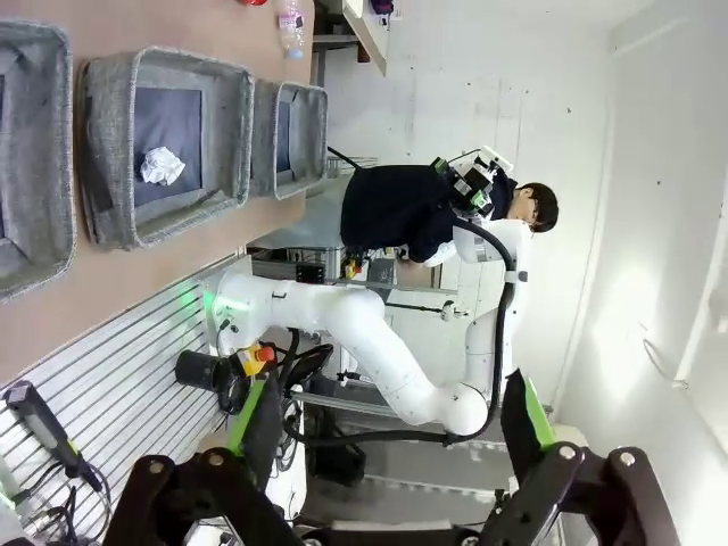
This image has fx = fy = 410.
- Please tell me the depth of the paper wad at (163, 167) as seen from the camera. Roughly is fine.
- 0.48 m
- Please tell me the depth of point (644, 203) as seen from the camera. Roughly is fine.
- 2.53 m
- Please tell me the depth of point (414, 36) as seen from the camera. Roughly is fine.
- 3.08 m
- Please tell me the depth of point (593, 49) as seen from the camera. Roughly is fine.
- 2.85 m
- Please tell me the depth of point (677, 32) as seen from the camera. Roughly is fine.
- 1.81 m
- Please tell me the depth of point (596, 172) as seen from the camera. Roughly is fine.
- 3.23 m
